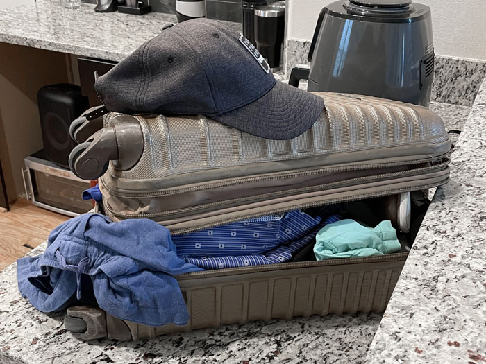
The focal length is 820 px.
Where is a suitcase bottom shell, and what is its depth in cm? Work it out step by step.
Location: (259, 295)
Edge pixels: (64, 325), (400, 270)
Apparent span = sqrt((400 - 64)^2 + (325 - 270)^2) = 340 px
Real span: about 44.9 cm
Depth = focal length * real span / apparent span = 820 * 44.9 / 340 = 108.3 cm
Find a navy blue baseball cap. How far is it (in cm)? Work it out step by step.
Location: (207, 83)
Edge pixels: (118, 64), (322, 106)
Apparent span = sqrt((322 - 118)^2 + (106 - 64)^2) = 208 px
Real span: about 26.3 cm
Depth = focal length * real span / apparent span = 820 * 26.3 / 208 = 103.7 cm
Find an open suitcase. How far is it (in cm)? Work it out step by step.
Location: (257, 187)
Edge pixels: (110, 218), (446, 176)
Apparent span = sqrt((446 - 110)^2 + (218 - 176)^2) = 339 px
Real span: about 44.2 cm
Depth = focal length * real span / apparent span = 820 * 44.2 / 339 = 106.9 cm
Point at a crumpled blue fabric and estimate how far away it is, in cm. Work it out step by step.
Location: (110, 269)
Edge pixels: (17, 261), (201, 269)
Apparent span = sqrt((201 - 17)^2 + (269 - 261)^2) = 184 px
Real span: about 23.0 cm
Depth = focal length * real span / apparent span = 820 * 23.0 / 184 = 102.5 cm
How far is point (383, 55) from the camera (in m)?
1.364
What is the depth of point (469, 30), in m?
1.749
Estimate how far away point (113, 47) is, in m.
2.220
